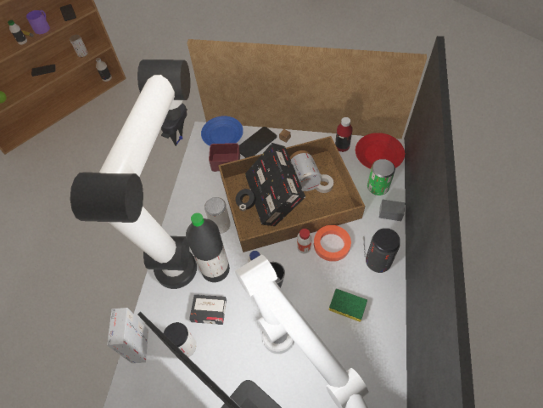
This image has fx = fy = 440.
From the viewpoint of this photo, pixel (390,212) is 4.6ft away.
The bin at (222,155) lies at roughly 5.2ft from the camera.
In the real scene, the bin at (222,155) and the plate at (379,150) are separated by 1.8ft, point to point.
